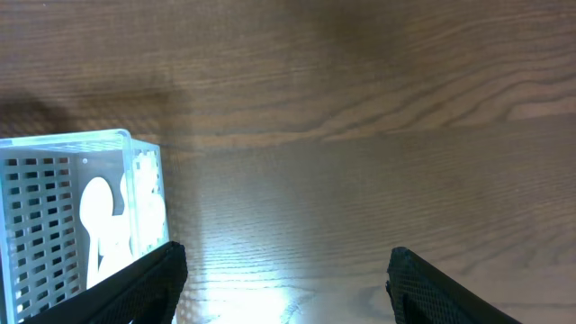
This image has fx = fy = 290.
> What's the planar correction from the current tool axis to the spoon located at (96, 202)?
Go 223 millimetres to the left and 115 millimetres down.
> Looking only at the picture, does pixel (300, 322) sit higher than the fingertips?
No.
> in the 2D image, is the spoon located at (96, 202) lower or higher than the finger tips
The spoon located at (96, 202) is higher in the 2D image.
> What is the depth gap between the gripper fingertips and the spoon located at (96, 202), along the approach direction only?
Still 216 millimetres.
